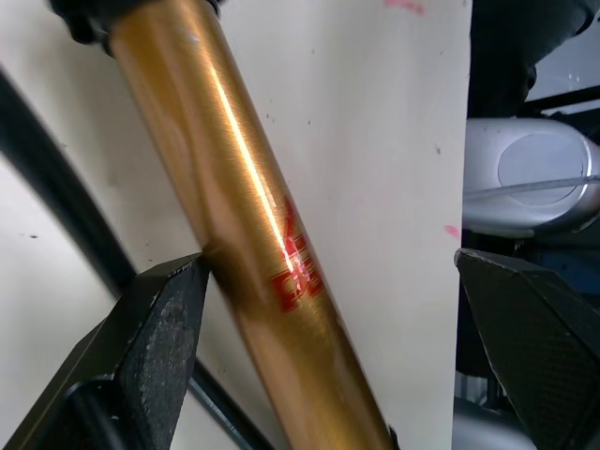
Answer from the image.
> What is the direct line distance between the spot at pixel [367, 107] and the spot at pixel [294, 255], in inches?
2.9in.
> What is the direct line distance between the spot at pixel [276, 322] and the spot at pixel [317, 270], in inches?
0.7in.
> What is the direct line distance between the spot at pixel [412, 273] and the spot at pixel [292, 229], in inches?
2.7in.
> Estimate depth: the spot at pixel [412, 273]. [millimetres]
144mm.
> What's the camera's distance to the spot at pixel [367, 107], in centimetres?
13.9cm.
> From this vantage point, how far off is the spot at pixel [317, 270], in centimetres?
9.8cm.
